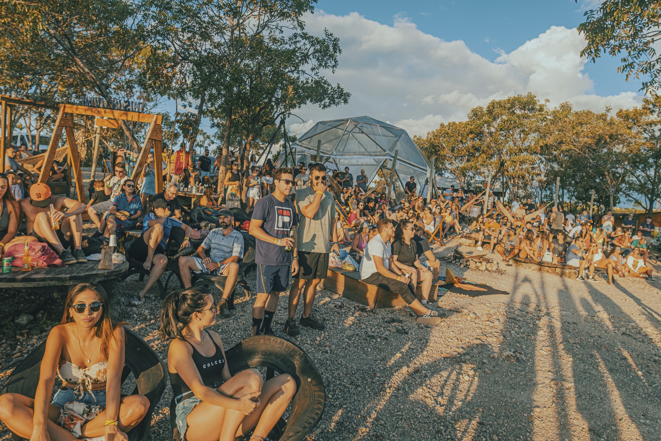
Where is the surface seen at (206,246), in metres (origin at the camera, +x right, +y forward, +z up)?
(-1.67, 5.17, -0.35)

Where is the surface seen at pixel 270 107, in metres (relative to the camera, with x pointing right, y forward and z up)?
(-1.98, 12.73, 3.72)

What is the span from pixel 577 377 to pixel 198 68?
11517 millimetres

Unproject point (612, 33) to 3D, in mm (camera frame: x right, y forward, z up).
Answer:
(6576, 8992, 4358)

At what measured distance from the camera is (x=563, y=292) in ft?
27.2

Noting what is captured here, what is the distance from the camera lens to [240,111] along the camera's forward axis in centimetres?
1279

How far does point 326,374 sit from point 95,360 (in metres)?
2.05

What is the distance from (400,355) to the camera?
416cm

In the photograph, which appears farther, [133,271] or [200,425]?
[133,271]

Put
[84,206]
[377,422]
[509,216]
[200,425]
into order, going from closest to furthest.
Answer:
[200,425] < [377,422] < [84,206] < [509,216]

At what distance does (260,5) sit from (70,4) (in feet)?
17.0

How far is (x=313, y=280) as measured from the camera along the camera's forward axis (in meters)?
4.38

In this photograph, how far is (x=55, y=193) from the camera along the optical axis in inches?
360

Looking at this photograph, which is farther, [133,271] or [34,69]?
[34,69]

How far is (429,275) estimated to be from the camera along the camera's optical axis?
5887 mm

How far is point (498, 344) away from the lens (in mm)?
4750

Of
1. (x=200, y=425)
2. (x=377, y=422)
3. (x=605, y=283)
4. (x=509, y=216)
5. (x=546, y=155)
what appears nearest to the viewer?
(x=200, y=425)

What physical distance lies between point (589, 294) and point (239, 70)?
10461mm

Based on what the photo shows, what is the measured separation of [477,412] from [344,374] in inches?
47.0

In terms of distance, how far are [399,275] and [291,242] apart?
230 centimetres

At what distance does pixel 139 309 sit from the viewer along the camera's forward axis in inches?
181

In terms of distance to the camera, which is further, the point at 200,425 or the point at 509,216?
the point at 509,216

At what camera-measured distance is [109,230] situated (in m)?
5.70
